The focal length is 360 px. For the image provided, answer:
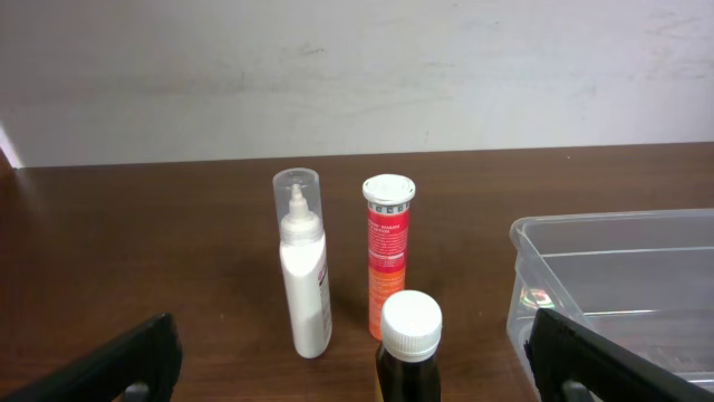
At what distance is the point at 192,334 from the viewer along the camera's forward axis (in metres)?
0.31

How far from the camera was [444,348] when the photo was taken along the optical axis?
0.29 m

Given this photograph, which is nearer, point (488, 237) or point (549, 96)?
point (488, 237)

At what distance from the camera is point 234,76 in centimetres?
55.7

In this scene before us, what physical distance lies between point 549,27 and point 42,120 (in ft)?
2.65

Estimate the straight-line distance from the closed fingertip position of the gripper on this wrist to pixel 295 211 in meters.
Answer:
0.15

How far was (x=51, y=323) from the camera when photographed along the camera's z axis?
32.3 cm

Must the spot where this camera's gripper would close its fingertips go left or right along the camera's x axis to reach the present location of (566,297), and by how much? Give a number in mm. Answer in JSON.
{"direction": "right", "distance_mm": 117}

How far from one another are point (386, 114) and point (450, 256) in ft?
0.96

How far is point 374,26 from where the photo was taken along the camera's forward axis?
52.9cm

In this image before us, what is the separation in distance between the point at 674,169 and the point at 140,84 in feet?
2.74

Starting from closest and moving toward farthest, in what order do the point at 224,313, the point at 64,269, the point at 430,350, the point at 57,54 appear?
the point at 430,350 < the point at 224,313 < the point at 64,269 < the point at 57,54

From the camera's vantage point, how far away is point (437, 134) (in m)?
0.61

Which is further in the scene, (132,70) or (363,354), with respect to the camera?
(132,70)

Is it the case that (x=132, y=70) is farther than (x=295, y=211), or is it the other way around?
(x=132, y=70)

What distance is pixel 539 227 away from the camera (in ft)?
0.86

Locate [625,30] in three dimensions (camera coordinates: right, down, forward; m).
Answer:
(0.406, -0.260, 0.543)

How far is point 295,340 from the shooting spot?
0.910ft

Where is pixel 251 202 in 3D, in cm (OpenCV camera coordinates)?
(-14.6, 0.1, 49.8)

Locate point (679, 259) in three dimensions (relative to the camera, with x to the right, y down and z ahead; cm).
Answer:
(25.6, 4.6, 28.4)

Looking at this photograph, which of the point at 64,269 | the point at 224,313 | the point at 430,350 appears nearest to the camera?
the point at 430,350

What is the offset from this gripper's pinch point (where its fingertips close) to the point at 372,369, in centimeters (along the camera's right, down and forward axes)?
(1.2, 9.4, 18.0)

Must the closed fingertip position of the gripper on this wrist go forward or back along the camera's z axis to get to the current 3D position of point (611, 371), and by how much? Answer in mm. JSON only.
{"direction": "back", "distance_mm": 29}

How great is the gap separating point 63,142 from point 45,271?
0.32 meters

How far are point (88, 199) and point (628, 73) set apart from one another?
2.790 ft

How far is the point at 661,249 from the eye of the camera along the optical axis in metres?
0.28

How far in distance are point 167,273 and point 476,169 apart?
1.472 feet
